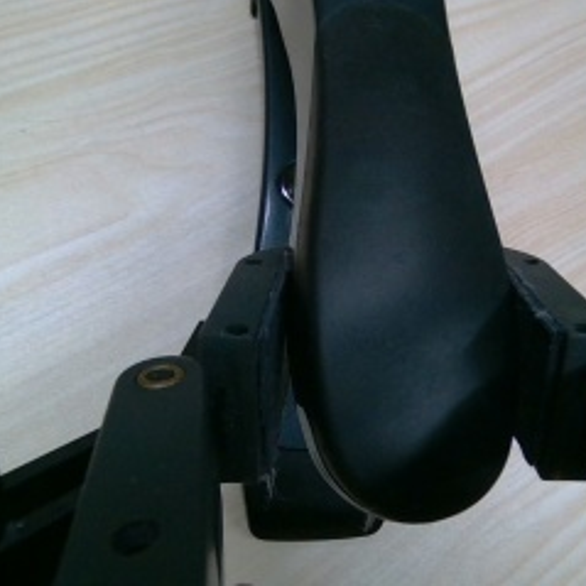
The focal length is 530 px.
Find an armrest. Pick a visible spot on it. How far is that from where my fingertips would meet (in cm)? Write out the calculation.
Where the fingertips would meet: pixel (400, 301), depth ≈ 11.2 cm
Armrest: pixel (398, 280), depth ≈ 9.0 cm
Forward = object depth − fingertip depth = 9.0 − 11.2 = -2.2 cm
Right of the fingertips ≈ -0.2 cm
Down from the fingertips ≈ -0.4 cm
Total distance = √(forward² + right² + down²) = √((-2.2)² + (-0.2)² + (-0.4)²) = 2.2 cm
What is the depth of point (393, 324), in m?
0.088
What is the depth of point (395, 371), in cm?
8.6
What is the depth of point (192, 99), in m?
0.197
